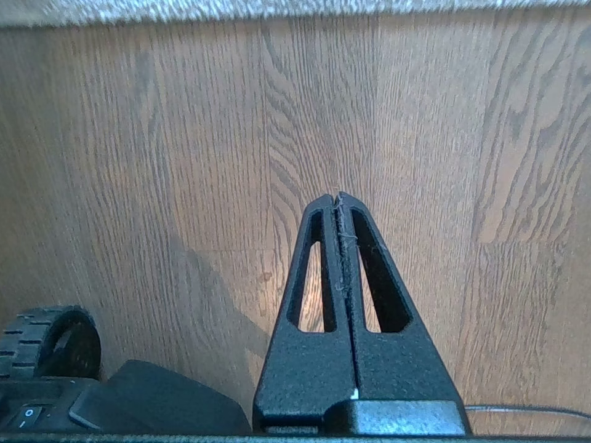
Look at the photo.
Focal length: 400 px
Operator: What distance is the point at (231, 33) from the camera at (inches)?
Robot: 17.0 inches
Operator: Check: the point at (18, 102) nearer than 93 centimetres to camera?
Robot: yes
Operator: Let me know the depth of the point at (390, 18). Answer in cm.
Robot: 41.9 centimetres
